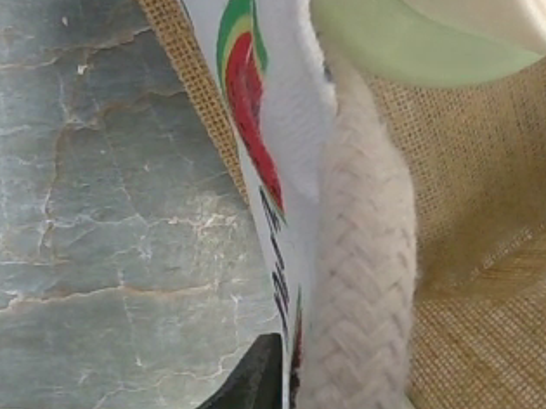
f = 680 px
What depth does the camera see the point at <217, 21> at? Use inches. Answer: about 4.5 in
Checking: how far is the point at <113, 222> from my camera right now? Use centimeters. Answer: about 23.1 cm
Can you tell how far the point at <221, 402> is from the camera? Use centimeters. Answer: about 10.5 cm
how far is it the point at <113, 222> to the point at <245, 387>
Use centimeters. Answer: about 13.1 cm
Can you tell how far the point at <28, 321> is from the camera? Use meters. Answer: about 0.236 m
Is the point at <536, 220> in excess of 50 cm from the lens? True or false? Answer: false
